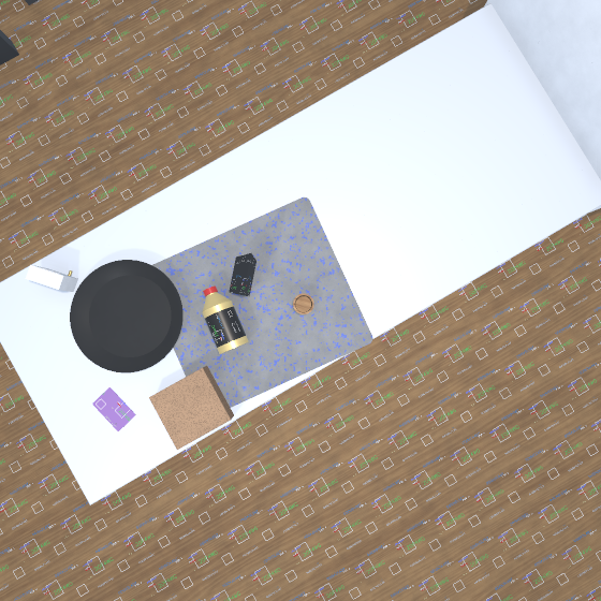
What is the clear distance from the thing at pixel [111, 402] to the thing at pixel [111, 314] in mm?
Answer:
51
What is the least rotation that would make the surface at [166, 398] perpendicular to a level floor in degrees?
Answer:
90
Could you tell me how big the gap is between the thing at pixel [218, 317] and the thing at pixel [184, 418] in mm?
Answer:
43
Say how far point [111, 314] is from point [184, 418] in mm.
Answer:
285
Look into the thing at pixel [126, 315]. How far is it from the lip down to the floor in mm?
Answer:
23
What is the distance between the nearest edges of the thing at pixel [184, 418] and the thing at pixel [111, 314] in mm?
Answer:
56
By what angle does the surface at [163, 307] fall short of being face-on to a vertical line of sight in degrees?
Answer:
1
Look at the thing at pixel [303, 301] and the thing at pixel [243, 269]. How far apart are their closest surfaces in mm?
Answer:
99
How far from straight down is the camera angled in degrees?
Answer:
3
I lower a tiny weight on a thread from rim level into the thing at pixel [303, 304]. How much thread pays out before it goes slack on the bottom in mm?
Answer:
24
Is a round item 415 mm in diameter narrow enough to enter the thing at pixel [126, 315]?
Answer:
no
